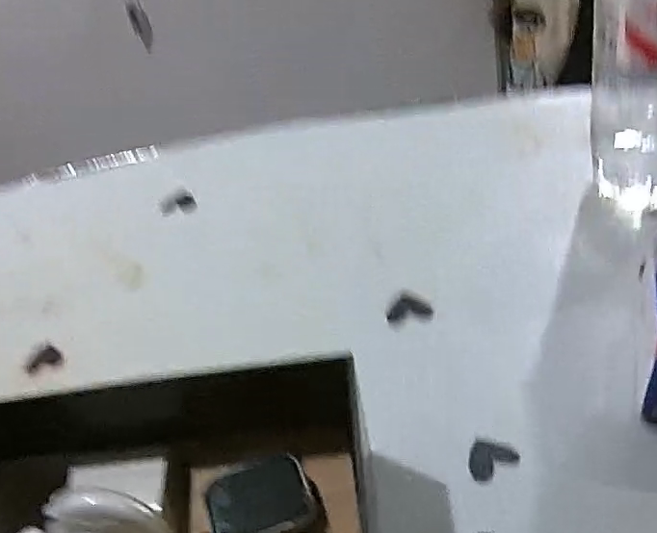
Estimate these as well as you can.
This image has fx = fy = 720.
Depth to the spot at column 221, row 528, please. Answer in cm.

28

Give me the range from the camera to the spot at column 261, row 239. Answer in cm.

50

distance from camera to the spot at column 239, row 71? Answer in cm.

119

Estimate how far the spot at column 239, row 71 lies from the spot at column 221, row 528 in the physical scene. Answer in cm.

101

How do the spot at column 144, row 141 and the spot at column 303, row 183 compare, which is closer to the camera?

spot at column 303, row 183

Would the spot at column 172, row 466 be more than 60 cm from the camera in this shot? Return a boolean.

False

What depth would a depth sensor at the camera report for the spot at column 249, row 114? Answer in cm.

123

